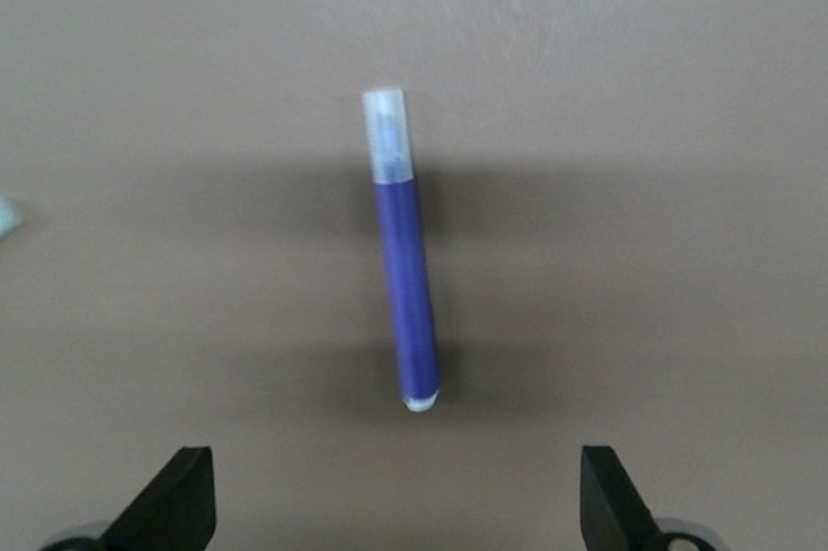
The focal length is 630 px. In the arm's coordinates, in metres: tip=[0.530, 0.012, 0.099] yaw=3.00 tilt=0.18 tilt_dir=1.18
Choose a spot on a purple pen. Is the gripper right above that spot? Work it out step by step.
Purple pen: pixel (404, 254)
Spot straight below the gripper: (421, 322)
Offset right in the image ≈ -0.007 m
Offset up in the image ≈ 0.027 m
Image right, in the arm's axes = (cos(yaw), sin(yaw)) = (cos(3.00), sin(3.00)) = (-0.990, 0.141)
Image up, in the arm's axes = (-sin(yaw), cos(yaw)) = (-0.141, -0.990)
Move = offset right × image right + offset up × image up = -0.007 × (-0.990, 0.141) + 0.027 × (-0.141, -0.990) = (0.003, -0.028) m
New position = tip + move = (0.530, 0.012) + (0.003, -0.028) = (0.533, -0.016) m
Distance to move = √(0.003² + (-0.028)²) = 0.028 m
Lined up (within 0.02 m)? 0.028 ≥ 0.02, so no
